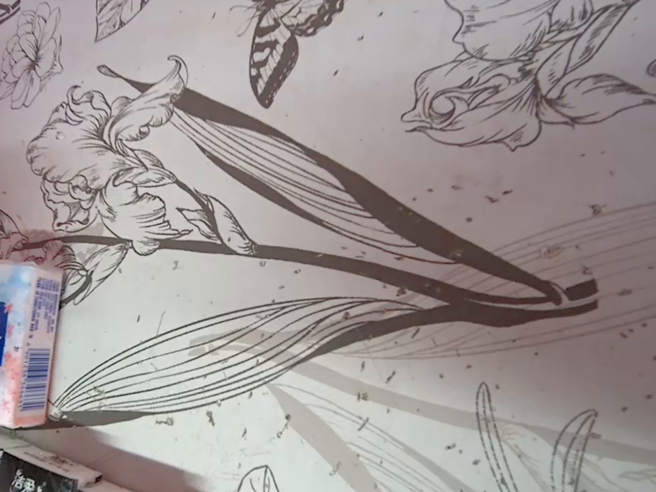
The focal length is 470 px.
camera depth of pixel x=229, y=316 (inches) ... 8.0
pixel x=265, y=66 z distance from camera (inches) ... 9.1
range to pixel x=644, y=299 (inches) ... 7.1
